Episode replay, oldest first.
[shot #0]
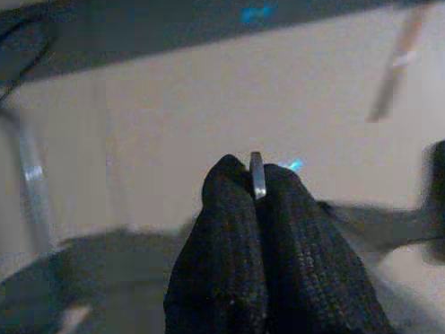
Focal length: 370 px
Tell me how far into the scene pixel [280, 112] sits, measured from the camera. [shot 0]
592 mm.
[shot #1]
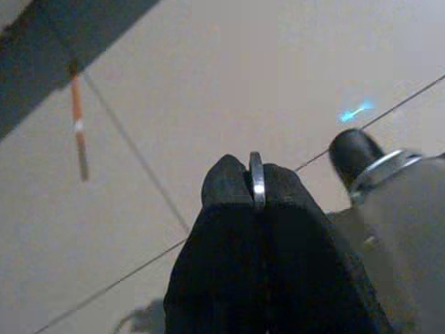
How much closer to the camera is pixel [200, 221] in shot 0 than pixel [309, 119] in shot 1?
509 mm.
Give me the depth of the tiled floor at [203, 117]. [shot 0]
607 mm.
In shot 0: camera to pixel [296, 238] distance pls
68 mm.
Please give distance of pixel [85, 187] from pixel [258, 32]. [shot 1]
436 mm.
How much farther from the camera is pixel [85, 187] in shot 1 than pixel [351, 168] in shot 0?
126 mm.
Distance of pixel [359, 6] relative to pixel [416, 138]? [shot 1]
219 mm.
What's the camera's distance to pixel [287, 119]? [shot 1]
590 mm.
